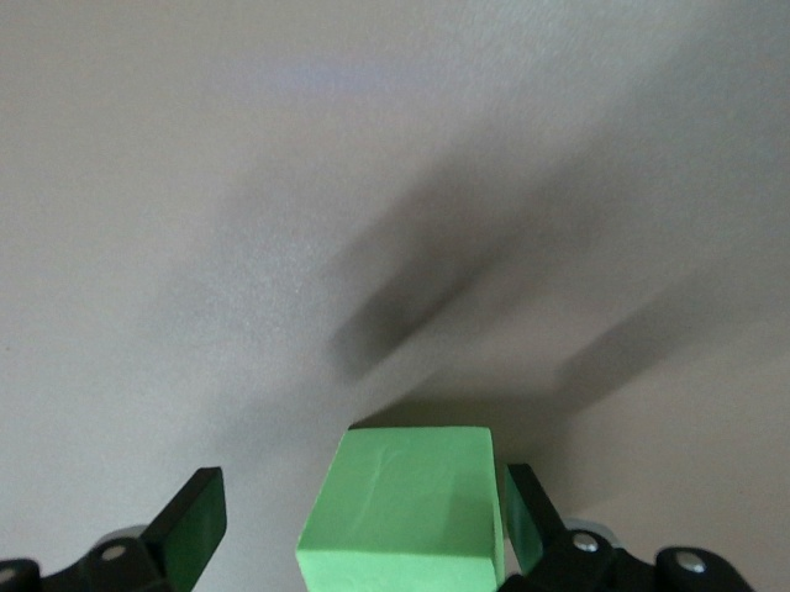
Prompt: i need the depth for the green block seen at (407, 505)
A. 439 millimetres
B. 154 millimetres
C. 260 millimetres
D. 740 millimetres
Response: B

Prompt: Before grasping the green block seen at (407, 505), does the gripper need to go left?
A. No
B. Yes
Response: A

